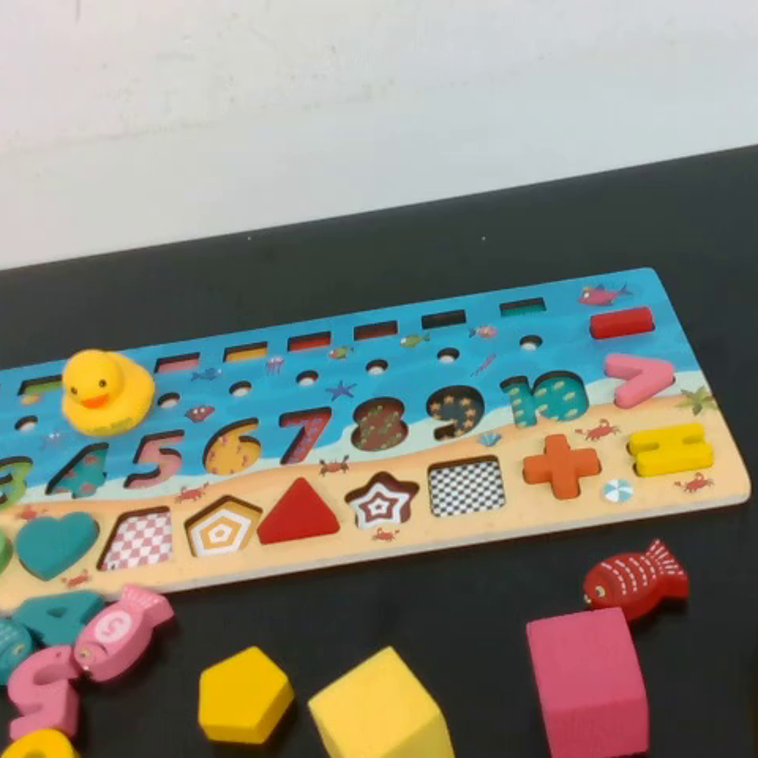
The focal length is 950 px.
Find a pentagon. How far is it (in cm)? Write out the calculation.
Location: (245, 694)
Endpoints: (200, 722), (288, 680)
Apparent size = √((288 − 200)² + (722 − 680)²) = 98 px
Physical size ≈ 3.4 cm
Depth = focal length × physical size / apparent size = 950 × 3.4 / 98 = 33.0 cm
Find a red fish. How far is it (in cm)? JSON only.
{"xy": [635, 578], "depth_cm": 36.9}
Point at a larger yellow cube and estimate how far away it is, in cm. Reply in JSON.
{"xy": [379, 712], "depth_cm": 31.3}
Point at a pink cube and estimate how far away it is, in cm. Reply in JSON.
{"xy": [586, 684], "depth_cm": 30.0}
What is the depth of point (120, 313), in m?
0.596
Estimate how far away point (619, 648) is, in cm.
30.9
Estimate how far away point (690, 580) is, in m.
0.382
